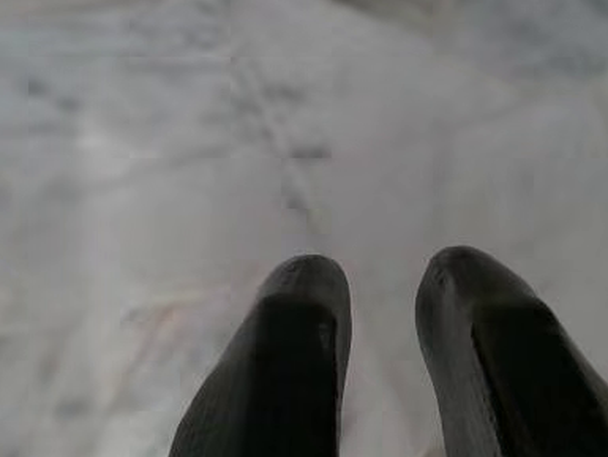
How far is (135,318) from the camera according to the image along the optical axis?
0.673 metres

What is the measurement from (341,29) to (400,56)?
0.268 ft

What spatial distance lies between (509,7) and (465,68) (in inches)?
4.20

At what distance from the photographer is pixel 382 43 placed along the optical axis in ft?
2.673

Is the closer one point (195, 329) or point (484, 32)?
point (195, 329)

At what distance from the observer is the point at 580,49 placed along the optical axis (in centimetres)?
82.9

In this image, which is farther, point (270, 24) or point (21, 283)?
point (270, 24)

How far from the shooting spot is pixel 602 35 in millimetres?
834

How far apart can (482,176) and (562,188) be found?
0.107 m

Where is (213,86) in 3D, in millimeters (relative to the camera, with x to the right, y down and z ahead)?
(-107, -171, 780)

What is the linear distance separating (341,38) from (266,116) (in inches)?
5.72

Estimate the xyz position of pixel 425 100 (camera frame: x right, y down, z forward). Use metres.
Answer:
(0.155, -0.162, 0.809)

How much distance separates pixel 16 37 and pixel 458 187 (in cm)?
58.6

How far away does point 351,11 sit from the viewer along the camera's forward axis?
818 millimetres

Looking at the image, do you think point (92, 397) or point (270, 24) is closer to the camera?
point (92, 397)

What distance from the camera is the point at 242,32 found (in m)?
0.801

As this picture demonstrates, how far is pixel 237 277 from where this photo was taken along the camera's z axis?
0.700 metres

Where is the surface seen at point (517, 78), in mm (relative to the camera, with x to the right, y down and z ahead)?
(278, -195, 819)

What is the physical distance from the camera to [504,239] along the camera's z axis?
0.793m

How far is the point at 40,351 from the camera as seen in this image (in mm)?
657

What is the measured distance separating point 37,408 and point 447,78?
0.606 m
